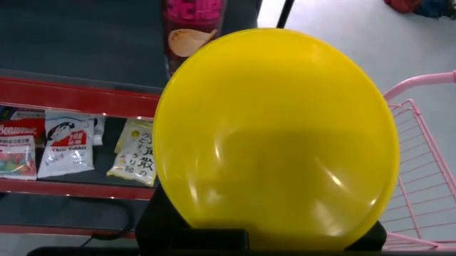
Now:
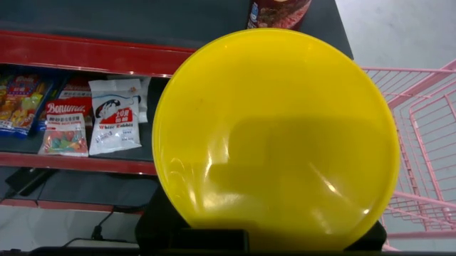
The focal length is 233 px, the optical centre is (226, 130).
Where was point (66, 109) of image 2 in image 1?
[16, 131]
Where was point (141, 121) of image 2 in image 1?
[96, 144]
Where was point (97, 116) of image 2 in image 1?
[49, 138]
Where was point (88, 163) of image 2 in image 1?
[37, 186]
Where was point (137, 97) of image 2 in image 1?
[93, 119]
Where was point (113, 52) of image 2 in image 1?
[38, 90]
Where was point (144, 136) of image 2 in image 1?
[99, 158]
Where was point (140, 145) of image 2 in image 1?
[92, 168]
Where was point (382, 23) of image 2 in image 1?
[347, 50]
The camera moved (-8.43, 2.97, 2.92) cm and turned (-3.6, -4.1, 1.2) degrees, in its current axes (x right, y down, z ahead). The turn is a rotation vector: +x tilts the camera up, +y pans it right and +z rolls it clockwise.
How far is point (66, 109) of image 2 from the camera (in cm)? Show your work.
Same point in image 1: (16, 131)
Lens distortion: small
Without the rotation = (16, 131) rotated by (3.6, 4.1, -1.2) degrees = (44, 121)
Parallax in x = 44 - 66 = -22 px
Pixels from centre = 44 - 226 = -182 px
Depth = (focal length · move right - pixels from centre · move ahead) / parallax = (233 · (-8.43) - (-182) · 2.92) / (-22) = (-1964.19 - (-531.44)) / (-22) = -1432.75 / (-22) = 65.1 cm
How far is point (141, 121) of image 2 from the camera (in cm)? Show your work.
Same point in image 1: (96, 144)
Lens distortion: small
Without the rotation = (96, 144) rotated by (3.6, 4.1, -1.2) degrees = (117, 132)
Parallax in x = 117 - 141 = -24 px
Pixels from centre = 117 - 226 = -109 px
Depth = (focal length · move right - pixels from centre · move ahead) / parallax = (233 · (-8.43) - (-109) · 2.92) / (-24) = (-1964.19 - (-318.28)) / (-24) = -1645.91 / (-24) = 68.6 cm
